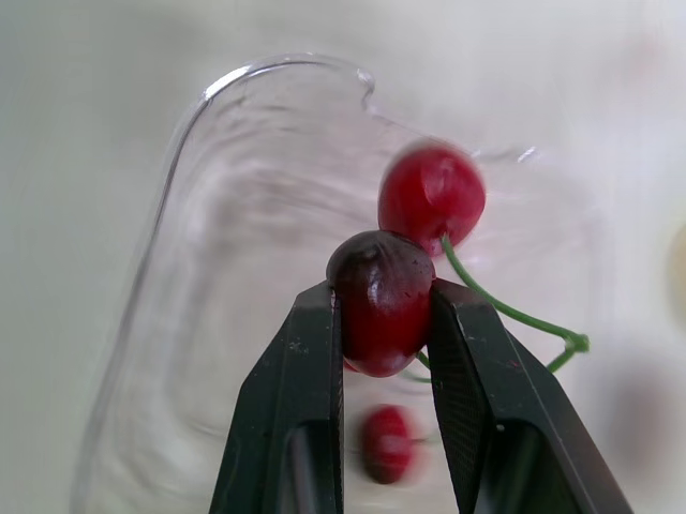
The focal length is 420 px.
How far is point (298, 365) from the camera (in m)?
0.065
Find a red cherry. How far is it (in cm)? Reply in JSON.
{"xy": [432, 195], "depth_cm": 10.6}
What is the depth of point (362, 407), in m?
0.187
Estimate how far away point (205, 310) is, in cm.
17.4
